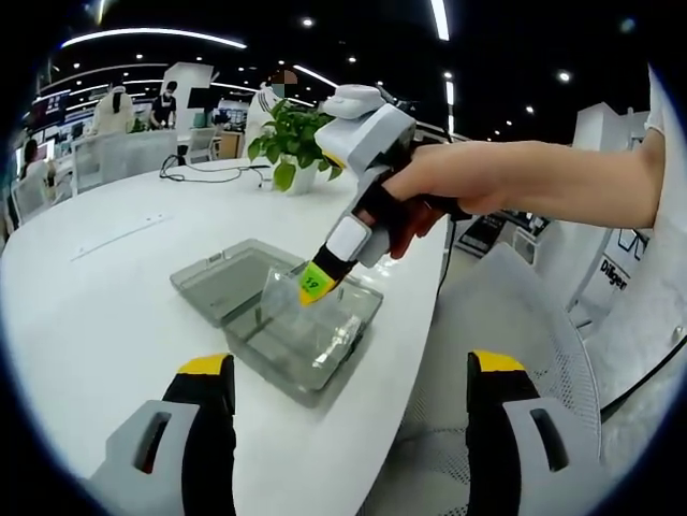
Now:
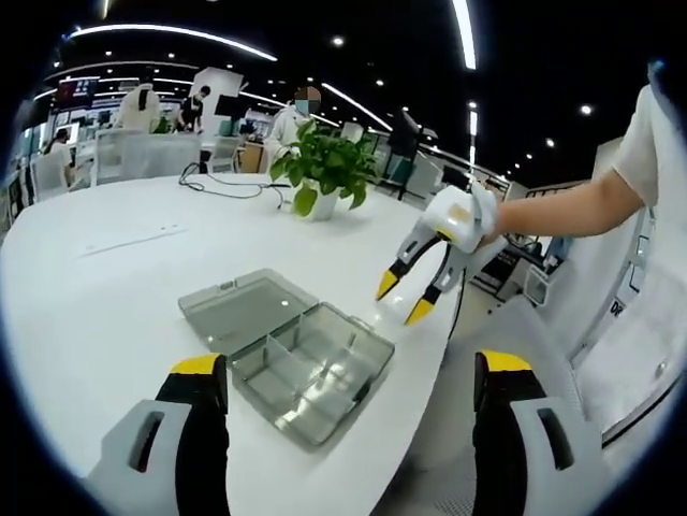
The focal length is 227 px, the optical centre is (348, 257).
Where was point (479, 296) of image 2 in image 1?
[467, 259]
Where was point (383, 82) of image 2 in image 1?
[356, 58]
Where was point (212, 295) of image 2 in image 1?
[202, 268]
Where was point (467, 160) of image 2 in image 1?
[446, 129]
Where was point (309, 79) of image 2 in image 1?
[281, 62]
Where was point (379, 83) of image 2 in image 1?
[351, 60]
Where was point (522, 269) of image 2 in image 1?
[509, 231]
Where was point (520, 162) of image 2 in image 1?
[499, 129]
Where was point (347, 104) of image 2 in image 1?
[320, 84]
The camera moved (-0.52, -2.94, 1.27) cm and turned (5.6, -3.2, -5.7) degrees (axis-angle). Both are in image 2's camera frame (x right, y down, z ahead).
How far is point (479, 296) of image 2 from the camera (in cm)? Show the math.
Same point in image 1: (467, 259)
Lens distortion: too large to triangulate
Estimated depth ≈ 250.2 cm
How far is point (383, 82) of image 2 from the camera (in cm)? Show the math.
Same point in image 1: (356, 58)
Lens distortion: too large to triangulate
Estimated depth ≈ 354.9 cm
